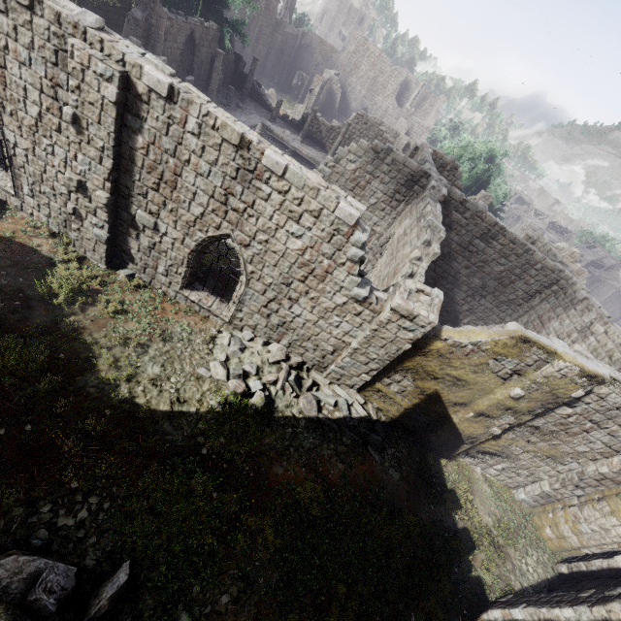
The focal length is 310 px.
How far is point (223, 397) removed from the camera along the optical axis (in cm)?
934

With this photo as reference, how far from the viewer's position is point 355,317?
9.82m

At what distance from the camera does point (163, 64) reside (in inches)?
301

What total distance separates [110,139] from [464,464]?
1647cm

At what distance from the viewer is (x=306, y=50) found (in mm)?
54250

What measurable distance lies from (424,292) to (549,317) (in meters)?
11.8

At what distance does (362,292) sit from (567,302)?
1385 cm

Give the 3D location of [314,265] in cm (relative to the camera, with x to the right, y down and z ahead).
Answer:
(13, -133, 913)

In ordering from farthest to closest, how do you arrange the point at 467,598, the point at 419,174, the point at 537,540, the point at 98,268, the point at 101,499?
the point at 419,174 → the point at 537,540 → the point at 98,268 → the point at 467,598 → the point at 101,499

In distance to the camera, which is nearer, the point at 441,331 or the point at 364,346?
the point at 441,331

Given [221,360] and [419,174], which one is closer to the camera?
[221,360]

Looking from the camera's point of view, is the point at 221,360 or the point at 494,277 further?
the point at 494,277

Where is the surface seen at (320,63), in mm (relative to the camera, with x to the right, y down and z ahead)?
(1805, -43742, 55000)

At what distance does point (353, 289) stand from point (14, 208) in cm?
1226

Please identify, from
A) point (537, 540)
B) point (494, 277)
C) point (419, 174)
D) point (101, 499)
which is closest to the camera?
point (101, 499)

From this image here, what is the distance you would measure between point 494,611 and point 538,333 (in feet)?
42.8

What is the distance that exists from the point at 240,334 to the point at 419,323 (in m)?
6.42

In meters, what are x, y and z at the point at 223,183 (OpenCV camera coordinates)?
(-2.36, -3.44, 8.43)

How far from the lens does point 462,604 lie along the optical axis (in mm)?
8781

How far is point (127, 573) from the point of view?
5.76 m

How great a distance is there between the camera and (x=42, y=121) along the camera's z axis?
866 centimetres

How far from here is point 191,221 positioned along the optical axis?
9383mm

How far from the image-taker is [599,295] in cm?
6669
